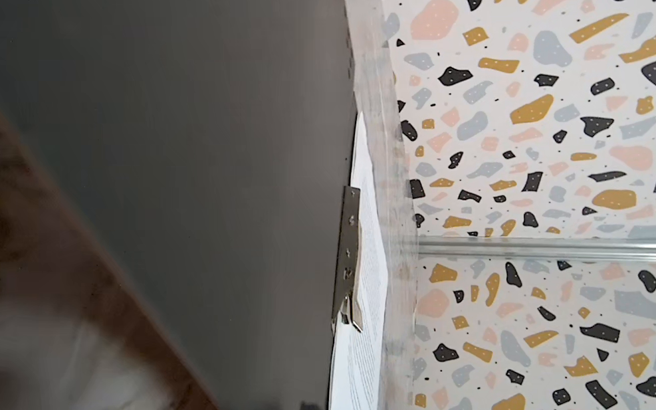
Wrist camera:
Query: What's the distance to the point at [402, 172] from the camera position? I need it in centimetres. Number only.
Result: 68.8
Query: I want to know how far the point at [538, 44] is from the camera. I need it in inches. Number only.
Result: 23.1
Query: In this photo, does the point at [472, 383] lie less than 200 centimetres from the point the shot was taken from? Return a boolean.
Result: true
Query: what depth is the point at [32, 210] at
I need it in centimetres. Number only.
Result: 8.3
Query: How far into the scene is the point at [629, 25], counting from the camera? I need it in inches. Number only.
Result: 21.8
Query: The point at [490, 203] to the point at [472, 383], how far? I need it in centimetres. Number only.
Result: 30.0
